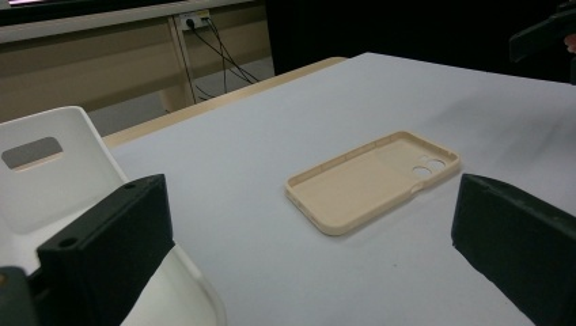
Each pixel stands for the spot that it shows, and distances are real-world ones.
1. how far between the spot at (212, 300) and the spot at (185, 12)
1.467 metres.
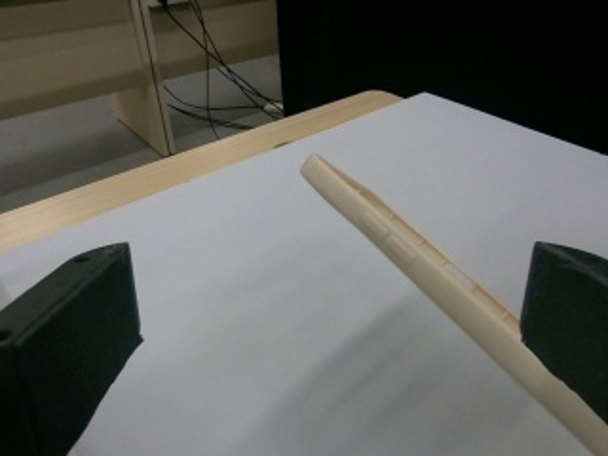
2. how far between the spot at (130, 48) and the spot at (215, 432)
1.316 metres.
